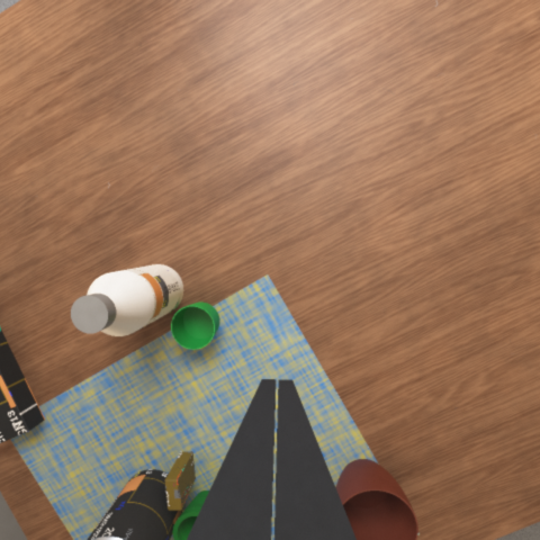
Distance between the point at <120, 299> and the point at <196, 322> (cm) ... 12.9
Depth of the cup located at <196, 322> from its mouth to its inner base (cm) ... 3.2
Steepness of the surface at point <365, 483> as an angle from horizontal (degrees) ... 88
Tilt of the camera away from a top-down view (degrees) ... 7
